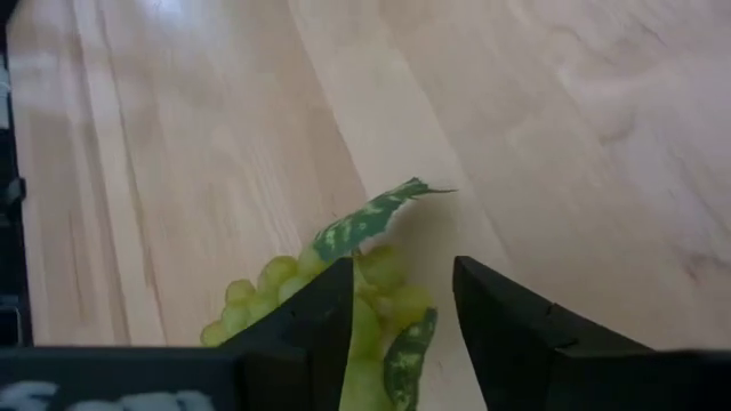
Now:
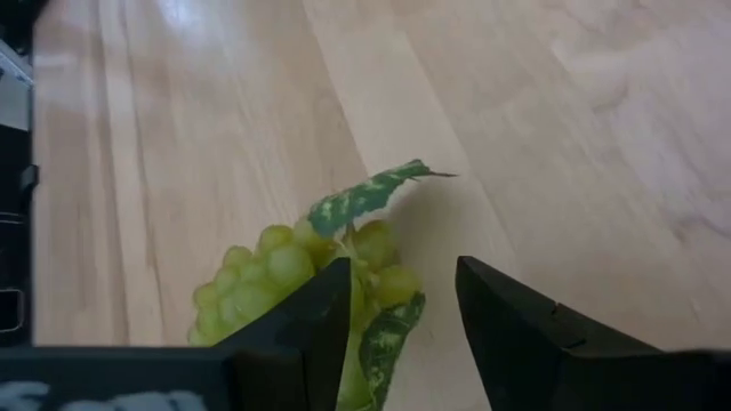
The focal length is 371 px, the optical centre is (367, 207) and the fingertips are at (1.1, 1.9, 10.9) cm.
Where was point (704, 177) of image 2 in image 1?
[715, 213]
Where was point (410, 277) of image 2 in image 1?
[420, 294]
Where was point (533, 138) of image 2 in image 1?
[536, 164]
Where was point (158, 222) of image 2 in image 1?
[153, 237]
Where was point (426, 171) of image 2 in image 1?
[424, 190]
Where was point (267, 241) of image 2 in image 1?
[273, 274]
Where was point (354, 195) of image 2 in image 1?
[355, 221]
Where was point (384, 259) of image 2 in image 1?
[393, 282]
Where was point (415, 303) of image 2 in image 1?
[428, 318]
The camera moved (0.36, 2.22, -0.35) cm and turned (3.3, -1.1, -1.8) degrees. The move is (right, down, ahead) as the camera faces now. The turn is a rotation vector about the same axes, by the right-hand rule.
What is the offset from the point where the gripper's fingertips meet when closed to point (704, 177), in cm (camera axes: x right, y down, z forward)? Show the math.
In image 1: (715, 213)
Lens distortion: small
Corrected for the turn = (715, 213) rotated by (-3.3, 1.1, 1.8) degrees = (729, 246)
Disparity in y = 246 - 177 = 69 px
Pixels from centre = 246 - 207 = 39 px
Depth = (focal length * move down - pixels from centre * move ahead) / disparity = (371 * 2.22 - 39 * (-0.35)) / 69 = (823.62 - (-13.65)) / 69 = 837.27 / 69 = 12.1 cm
Right of the camera = (x - centre x) * depth / focal length = (704 - 367) * 12.1 / 371 = 11.0 cm
Down from the camera = (y - centre y) * depth / focal length = (177 - 207) * 12.1 / 371 = -1.0 cm
From the fingertips = (right, down, depth) - fingertips = (11.0, -1.0, 12.1) - (1.1, 1.9, 10.9) = (9.9, -2.9, 1.2) cm
Is that point where the fingertips would close? no
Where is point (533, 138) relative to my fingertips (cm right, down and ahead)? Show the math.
In image 1: (536, 164)
Lens distortion: small
Corrected for the turn = (536, 164) rotated by (-3.3, 1.1, 1.8) degrees = (545, 191)
Disparity in y = 191 - 138 = 53 px
Pixels from centre = 191 - 207 = -16 px
Depth = (focal length * move down - pixels from centre * move ahead) / disparity = (371 * 2.22 - (-16) * (-0.35)) / 53 = (823.62 - 5.6) / 53 = 818.02 / 53 = 15.4 cm
Right of the camera = (x - centre x) * depth / focal length = (533 - 367) * 15.4 / 371 = 6.9 cm
Down from the camera = (y - centre y) * depth / focal length = (138 - 207) * 15.4 / 371 = -2.9 cm
From the fingertips = (right, down, depth) - fingertips = (6.9, -2.9, 15.4) - (1.1, 1.9, 10.9) = (5.8, -4.8, 4.5) cm
Is that point where the fingertips would close? no
